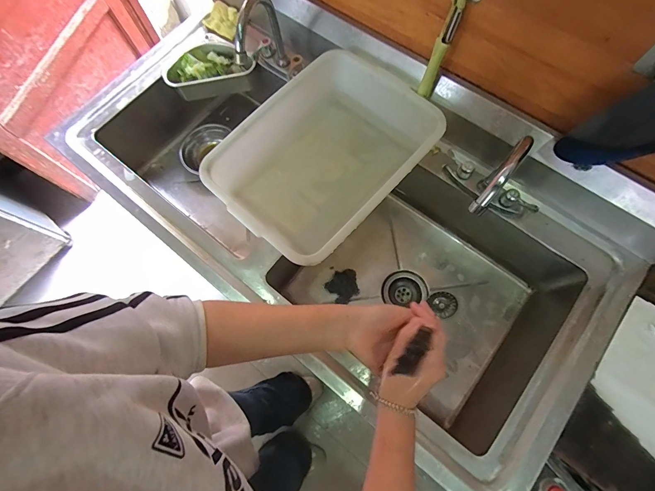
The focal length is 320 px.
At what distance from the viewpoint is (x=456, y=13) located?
50.2 cm

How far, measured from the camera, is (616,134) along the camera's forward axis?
0.446 metres

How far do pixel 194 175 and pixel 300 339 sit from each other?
0.671 meters

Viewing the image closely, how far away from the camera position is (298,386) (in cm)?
119.3

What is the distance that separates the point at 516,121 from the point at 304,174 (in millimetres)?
413

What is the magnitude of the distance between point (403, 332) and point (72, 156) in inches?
30.68

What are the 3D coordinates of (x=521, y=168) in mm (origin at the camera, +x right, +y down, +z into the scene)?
(411, -164, 685)

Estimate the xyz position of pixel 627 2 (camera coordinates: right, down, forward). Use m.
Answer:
(0.372, -0.302, 0.400)

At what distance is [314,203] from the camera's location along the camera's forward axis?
696 millimetres

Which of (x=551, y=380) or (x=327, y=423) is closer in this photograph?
(x=551, y=380)

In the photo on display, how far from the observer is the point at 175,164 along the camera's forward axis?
919 millimetres

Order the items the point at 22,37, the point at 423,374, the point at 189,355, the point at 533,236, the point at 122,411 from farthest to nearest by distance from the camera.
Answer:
the point at 22,37, the point at 533,236, the point at 423,374, the point at 189,355, the point at 122,411

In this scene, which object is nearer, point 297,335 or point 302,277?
point 297,335

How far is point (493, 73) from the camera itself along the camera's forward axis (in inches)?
22.30

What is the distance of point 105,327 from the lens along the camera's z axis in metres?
0.266

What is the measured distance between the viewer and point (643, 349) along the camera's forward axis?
21.94 inches

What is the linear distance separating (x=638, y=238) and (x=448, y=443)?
52.4cm

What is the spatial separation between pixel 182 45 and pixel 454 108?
2.207ft

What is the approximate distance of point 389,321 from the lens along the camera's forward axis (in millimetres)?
410

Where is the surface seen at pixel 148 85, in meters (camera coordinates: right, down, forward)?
(-0.429, -0.385, 0.776)

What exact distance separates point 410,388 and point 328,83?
582 mm

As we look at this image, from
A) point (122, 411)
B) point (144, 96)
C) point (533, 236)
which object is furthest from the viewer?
point (144, 96)
